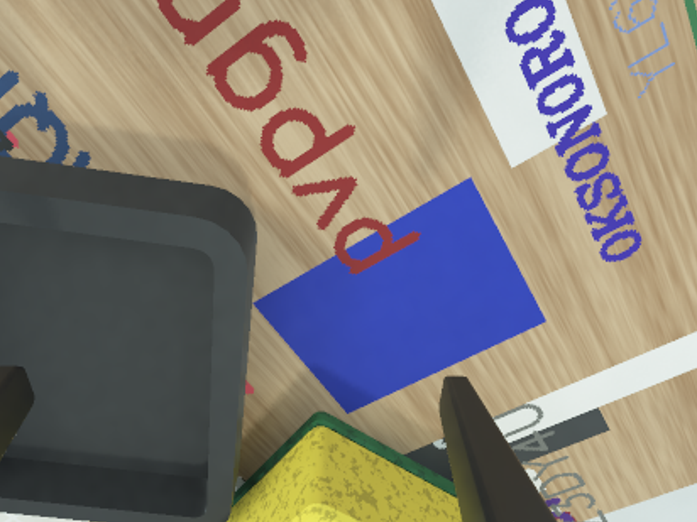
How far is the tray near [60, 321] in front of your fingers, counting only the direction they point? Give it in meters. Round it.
0.05 m

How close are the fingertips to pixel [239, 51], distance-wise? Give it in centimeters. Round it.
8 cm

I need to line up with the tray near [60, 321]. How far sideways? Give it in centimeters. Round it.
left by 6 cm

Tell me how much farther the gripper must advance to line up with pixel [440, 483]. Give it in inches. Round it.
2 in

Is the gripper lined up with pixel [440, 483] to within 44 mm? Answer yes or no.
no

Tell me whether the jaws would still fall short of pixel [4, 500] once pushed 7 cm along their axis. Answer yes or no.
no

